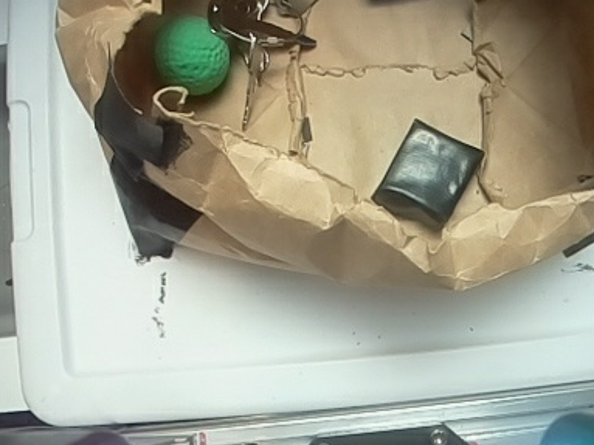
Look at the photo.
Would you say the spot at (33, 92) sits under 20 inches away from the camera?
Yes
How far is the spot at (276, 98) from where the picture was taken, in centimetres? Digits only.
30.7
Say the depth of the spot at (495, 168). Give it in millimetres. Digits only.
291
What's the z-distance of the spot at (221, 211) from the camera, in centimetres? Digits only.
19.0
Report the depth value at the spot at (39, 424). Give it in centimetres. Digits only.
29.5
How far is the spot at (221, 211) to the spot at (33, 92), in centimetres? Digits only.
19.9
